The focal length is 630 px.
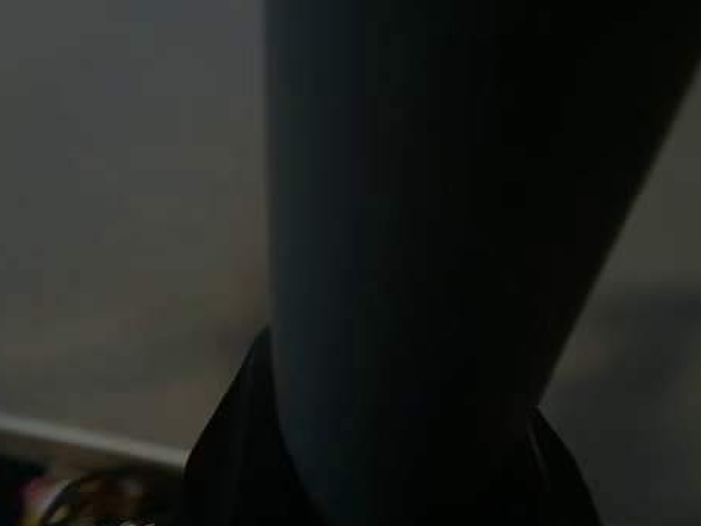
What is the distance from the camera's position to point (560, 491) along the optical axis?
0.07m

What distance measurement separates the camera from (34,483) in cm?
45.9

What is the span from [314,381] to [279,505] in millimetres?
13

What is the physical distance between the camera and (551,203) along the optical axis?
5.1cm

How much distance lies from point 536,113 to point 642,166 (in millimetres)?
12

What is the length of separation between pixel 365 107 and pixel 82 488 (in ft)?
1.56

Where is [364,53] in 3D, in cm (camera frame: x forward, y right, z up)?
(4.5, 0.1, 1.5)

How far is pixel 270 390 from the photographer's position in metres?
0.07

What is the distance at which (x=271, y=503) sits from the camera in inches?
2.40

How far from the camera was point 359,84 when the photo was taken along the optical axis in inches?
1.85

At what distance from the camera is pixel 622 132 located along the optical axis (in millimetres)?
47

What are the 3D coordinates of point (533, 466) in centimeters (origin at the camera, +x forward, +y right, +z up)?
(6.8, 2.0, -2.2)

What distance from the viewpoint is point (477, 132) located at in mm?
47

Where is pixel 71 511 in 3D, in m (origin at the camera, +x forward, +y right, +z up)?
(0.431, -0.197, -0.176)

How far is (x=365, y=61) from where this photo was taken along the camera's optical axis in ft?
0.15
